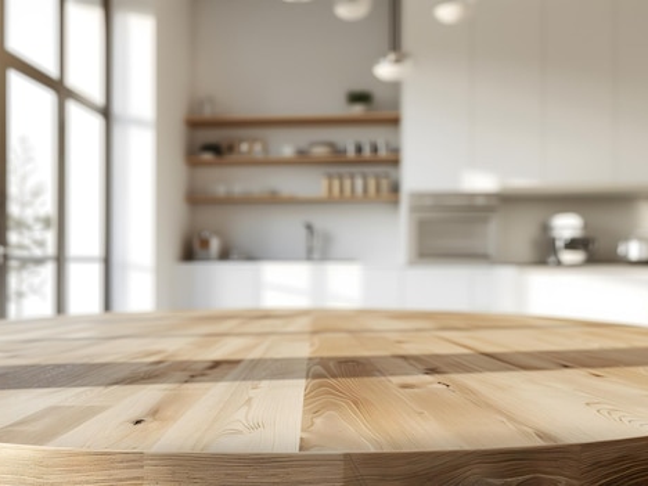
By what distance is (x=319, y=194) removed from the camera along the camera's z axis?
488 cm

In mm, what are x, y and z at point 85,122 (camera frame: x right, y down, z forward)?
(-1495, -754, 3857)

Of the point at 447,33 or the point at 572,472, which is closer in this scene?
the point at 572,472

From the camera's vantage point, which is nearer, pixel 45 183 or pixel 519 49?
pixel 45 183

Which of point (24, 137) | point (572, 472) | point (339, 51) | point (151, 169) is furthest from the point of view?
point (339, 51)

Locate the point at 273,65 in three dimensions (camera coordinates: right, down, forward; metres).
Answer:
(-0.40, -1.40, 4.97)

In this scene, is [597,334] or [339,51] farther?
[339,51]

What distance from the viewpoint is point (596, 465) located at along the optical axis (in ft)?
1.80

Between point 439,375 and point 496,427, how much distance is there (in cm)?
27

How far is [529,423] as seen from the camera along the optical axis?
2.00ft

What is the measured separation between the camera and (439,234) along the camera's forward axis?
14.6ft

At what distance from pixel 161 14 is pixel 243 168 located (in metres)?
1.31

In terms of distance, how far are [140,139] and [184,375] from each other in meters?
3.50

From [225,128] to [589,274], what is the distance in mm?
2823

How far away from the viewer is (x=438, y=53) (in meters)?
4.33

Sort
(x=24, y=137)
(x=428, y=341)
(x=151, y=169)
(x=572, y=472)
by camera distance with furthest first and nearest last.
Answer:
(x=151, y=169) > (x=24, y=137) > (x=428, y=341) > (x=572, y=472)

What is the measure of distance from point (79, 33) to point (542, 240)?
11.5ft

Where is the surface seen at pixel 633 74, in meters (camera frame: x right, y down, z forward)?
(2.05, -1.12, 4.32)

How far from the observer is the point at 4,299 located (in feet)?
9.30

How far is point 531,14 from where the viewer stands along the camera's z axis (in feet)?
14.2

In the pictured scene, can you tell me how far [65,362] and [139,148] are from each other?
3.32m

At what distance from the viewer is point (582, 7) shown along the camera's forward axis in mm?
4322

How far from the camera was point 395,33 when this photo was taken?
4830 mm
